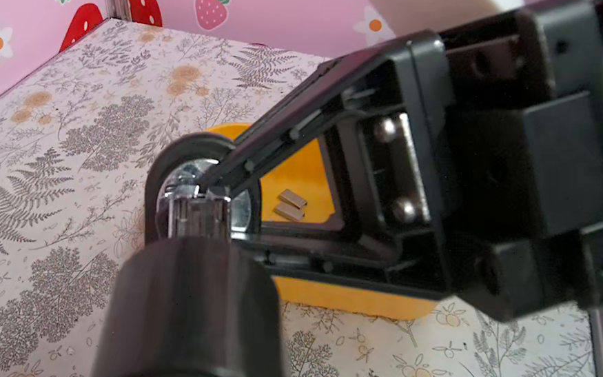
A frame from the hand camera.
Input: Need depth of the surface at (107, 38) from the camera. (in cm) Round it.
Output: 73 centimetres
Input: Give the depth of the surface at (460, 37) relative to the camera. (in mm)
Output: 133 millimetres
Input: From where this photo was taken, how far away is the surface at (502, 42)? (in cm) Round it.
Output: 12 centimetres
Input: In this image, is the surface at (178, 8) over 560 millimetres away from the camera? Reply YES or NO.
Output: YES
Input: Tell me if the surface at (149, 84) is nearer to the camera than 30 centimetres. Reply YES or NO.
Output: NO
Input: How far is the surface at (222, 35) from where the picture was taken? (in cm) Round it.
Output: 83 centimetres
